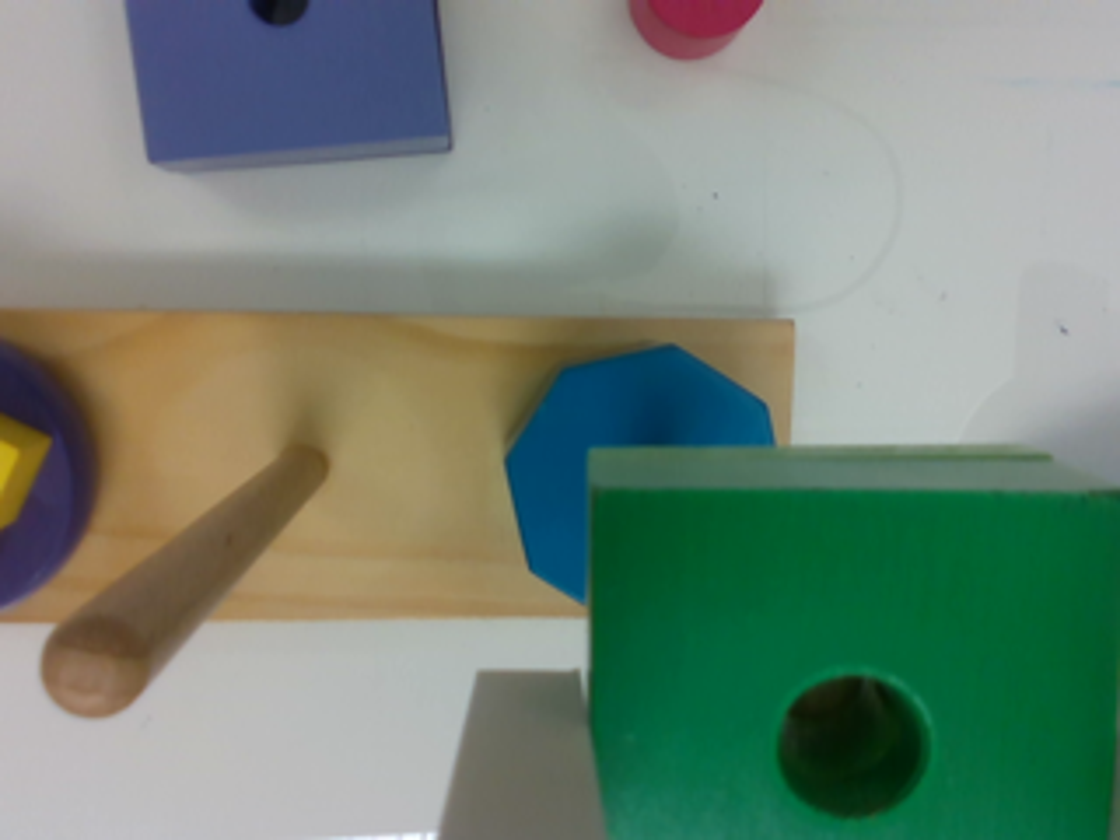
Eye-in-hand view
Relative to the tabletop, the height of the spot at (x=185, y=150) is 3cm.
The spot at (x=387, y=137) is 3cm above the tabletop.
